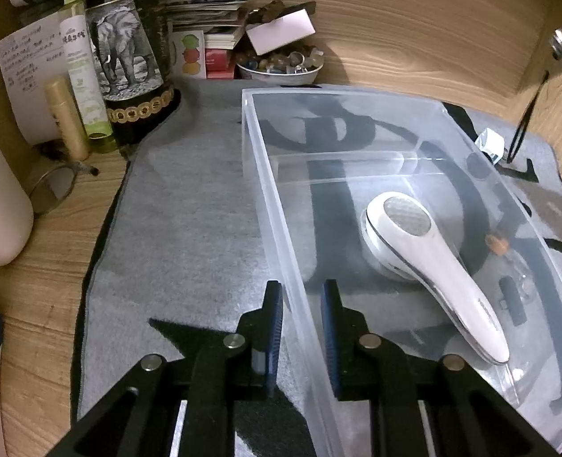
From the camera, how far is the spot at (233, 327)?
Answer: 152 mm
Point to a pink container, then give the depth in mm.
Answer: Pink container not found
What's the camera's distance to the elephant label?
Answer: 145 mm
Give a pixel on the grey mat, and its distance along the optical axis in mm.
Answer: (187, 235), 186 mm
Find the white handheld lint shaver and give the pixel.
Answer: (427, 262)
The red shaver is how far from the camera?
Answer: Red shaver not visible
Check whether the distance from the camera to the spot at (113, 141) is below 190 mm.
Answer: No
